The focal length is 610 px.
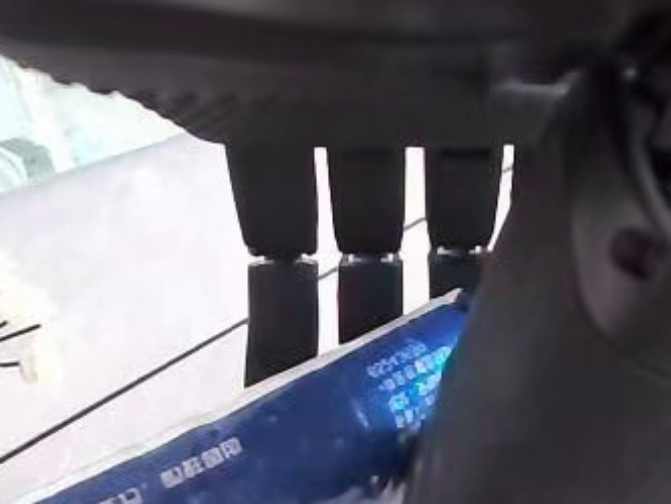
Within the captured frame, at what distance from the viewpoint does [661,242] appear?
4.4 centimetres

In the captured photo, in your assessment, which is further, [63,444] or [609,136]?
[63,444]

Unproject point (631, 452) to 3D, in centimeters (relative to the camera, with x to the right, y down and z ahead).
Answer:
(2.8, 1.9, 5.2)

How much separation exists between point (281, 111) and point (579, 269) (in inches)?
2.36

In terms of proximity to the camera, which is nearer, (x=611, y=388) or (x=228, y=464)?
(x=611, y=388)

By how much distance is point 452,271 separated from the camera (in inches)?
5.62

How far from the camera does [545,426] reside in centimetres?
5.6

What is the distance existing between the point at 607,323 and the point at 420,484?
0.044 meters

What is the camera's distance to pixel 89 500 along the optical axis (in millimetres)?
84

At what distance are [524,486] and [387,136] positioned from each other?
0.224 feet

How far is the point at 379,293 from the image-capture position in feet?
0.455

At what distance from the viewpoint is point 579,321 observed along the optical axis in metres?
0.050

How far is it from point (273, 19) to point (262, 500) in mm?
71

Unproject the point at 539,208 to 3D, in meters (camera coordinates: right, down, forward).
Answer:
(0.018, -0.004, 0.053)

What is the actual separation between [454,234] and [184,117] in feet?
0.239

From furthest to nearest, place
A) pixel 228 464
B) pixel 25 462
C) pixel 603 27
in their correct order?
pixel 25 462 > pixel 228 464 > pixel 603 27

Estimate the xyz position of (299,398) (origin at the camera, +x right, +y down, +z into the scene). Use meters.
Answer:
(-0.006, 0.024, 0.100)

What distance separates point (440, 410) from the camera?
7.4 cm

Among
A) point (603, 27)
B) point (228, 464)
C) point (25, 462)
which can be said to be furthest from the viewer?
point (25, 462)

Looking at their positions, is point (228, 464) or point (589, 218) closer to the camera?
point (589, 218)

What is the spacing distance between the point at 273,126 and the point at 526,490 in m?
0.068

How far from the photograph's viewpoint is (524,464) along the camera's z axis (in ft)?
0.196

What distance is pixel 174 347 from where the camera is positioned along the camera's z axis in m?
0.682
